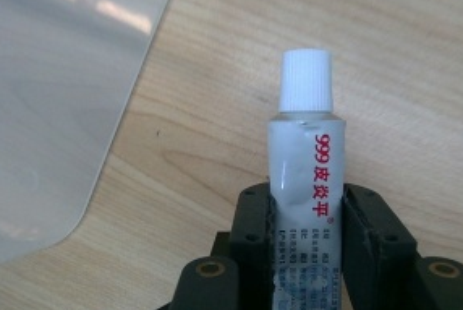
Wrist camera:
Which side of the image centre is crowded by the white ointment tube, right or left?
right
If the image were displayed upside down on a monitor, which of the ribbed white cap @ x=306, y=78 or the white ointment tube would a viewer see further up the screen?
the white ointment tube
